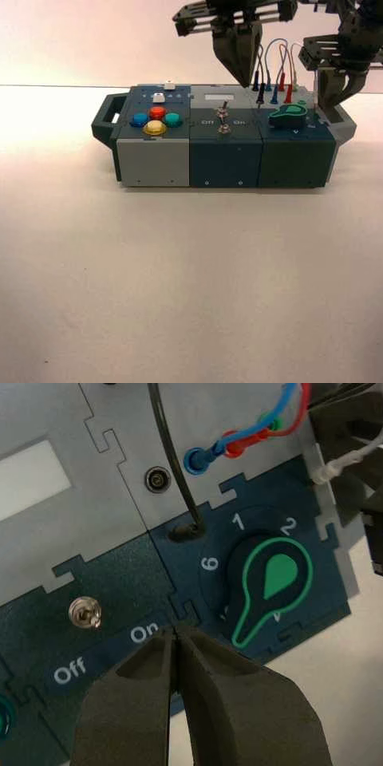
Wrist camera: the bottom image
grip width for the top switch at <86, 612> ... 0.017m
